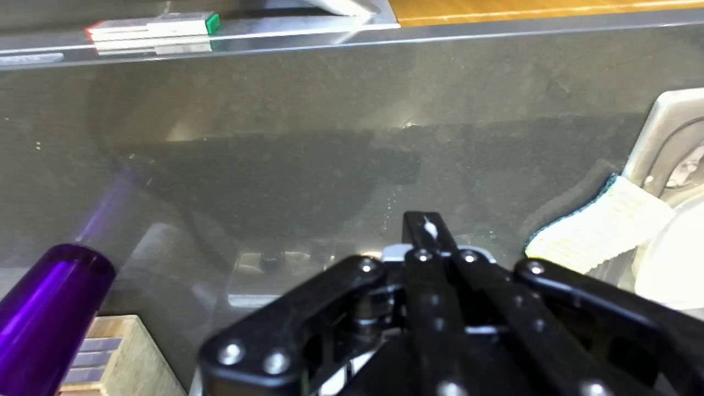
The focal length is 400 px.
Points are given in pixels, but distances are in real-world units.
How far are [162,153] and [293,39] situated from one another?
0.148m

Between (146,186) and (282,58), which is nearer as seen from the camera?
(282,58)

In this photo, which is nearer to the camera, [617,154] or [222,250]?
[617,154]

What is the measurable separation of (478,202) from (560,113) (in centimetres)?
10.2

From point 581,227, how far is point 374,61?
0.243 metres

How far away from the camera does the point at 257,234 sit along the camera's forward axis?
1.302 feet

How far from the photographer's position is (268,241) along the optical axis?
403mm

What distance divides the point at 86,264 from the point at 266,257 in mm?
174

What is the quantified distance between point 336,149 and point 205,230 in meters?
0.156

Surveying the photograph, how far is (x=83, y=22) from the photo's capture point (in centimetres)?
36.3

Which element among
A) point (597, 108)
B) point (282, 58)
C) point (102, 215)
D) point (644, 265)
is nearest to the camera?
point (282, 58)

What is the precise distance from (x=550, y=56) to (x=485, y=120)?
64 millimetres

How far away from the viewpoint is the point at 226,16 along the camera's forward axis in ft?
1.159

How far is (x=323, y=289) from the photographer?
10.8 cm

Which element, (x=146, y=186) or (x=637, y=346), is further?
(x=146, y=186)

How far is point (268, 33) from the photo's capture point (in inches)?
12.21

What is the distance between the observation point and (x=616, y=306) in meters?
0.103

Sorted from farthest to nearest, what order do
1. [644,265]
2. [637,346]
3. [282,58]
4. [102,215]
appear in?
[644,265]
[102,215]
[282,58]
[637,346]

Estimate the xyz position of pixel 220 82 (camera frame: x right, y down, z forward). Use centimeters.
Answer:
(-10.0, -8.8, 30.6)

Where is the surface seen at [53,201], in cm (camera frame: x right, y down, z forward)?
(-27.3, 0.3, 36.9)

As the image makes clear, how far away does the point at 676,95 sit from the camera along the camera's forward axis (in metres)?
0.312

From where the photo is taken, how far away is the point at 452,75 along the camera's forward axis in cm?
30.5

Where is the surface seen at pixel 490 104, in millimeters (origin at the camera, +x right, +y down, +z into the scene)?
(110, -75, 320)
